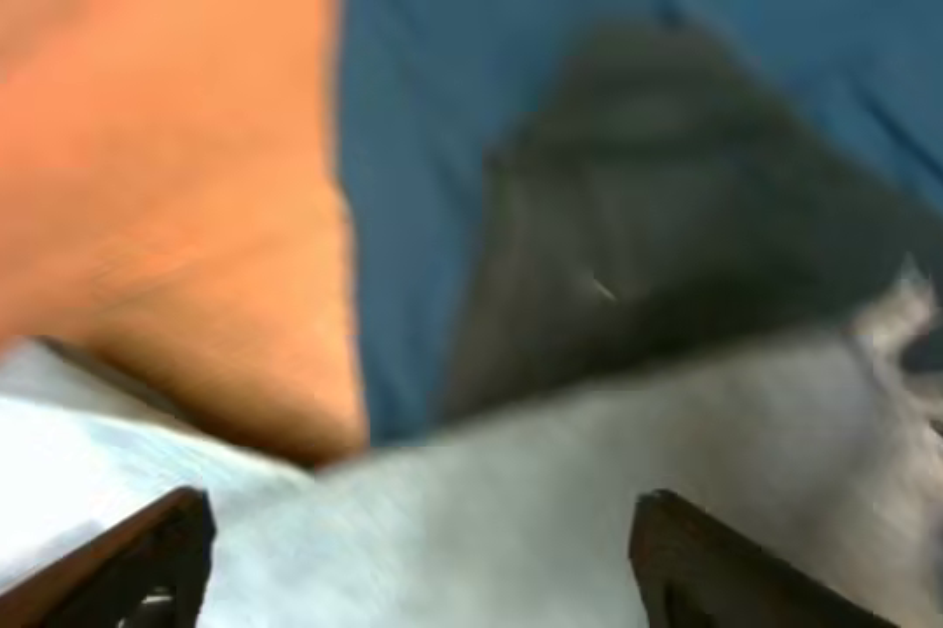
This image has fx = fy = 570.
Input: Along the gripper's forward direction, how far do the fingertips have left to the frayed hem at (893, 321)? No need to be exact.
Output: Approx. 10 centimeters.
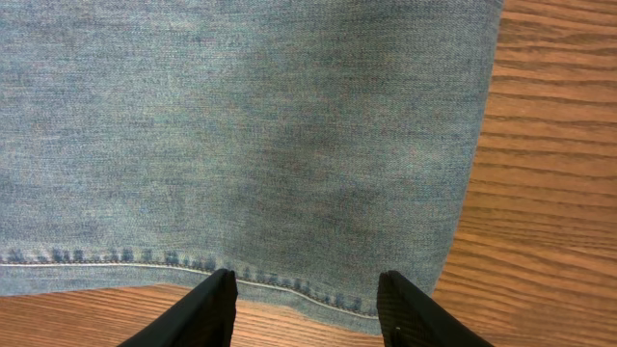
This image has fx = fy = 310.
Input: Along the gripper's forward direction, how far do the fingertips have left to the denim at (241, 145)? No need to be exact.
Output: Approx. 10 centimeters.
